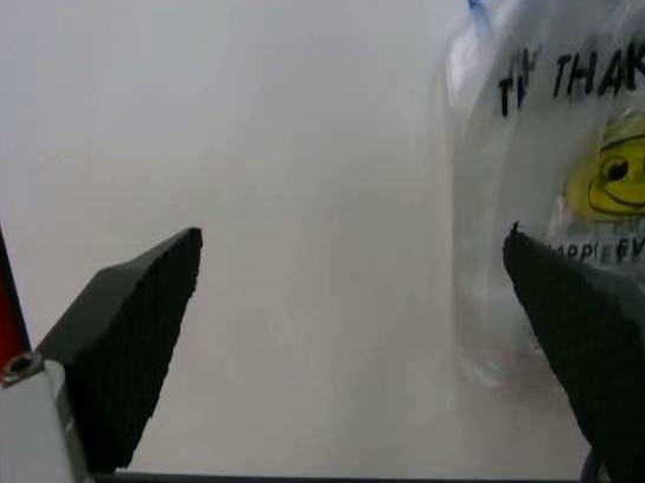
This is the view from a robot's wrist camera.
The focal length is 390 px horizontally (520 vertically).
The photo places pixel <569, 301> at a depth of 92mm.
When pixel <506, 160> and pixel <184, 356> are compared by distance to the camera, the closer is pixel <506, 160>.
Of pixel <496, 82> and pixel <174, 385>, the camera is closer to pixel <496, 82>.
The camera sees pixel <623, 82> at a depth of 373mm.
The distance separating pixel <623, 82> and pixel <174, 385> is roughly 605mm.
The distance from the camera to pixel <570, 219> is 405mm.
